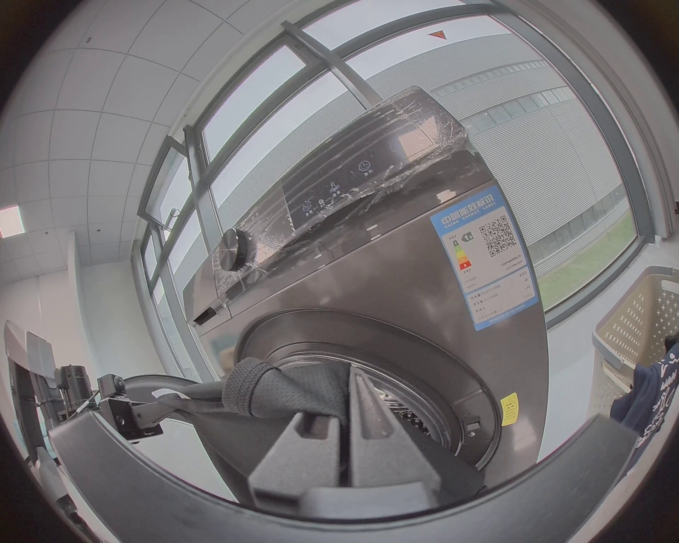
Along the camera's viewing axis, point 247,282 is 9.1 in out.
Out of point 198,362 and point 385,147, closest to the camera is point 385,147.
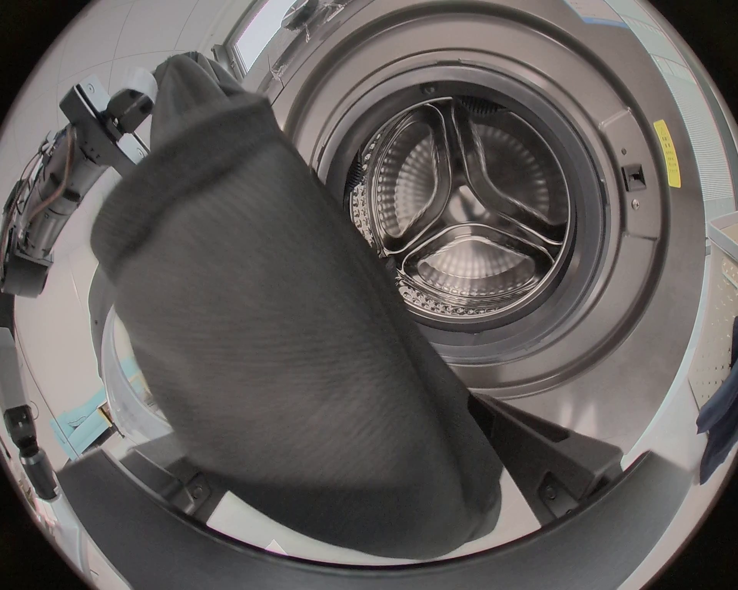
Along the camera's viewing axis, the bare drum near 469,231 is 16.3 in out.
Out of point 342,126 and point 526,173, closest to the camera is point 342,126.
